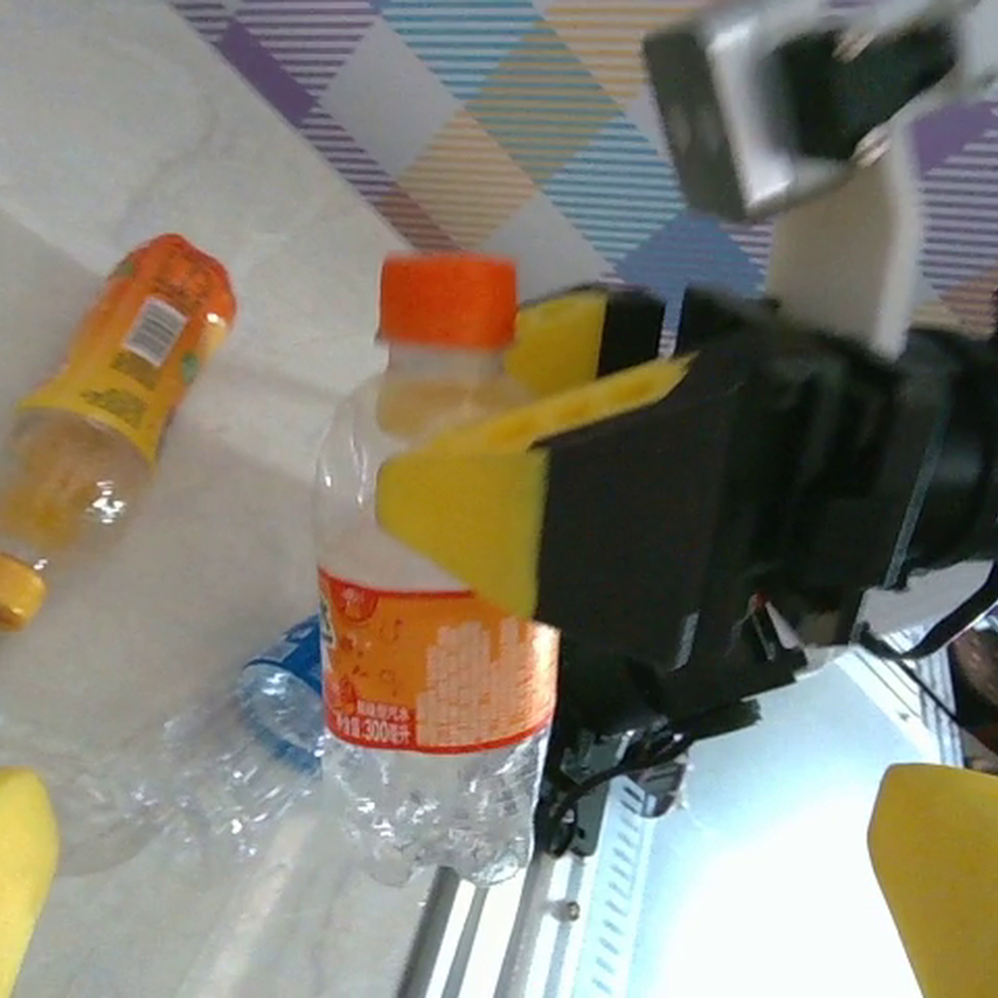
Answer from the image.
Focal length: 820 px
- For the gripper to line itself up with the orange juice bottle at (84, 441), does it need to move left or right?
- left
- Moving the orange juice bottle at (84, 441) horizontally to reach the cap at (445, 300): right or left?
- right
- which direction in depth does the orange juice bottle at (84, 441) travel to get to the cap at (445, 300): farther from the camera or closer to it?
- closer
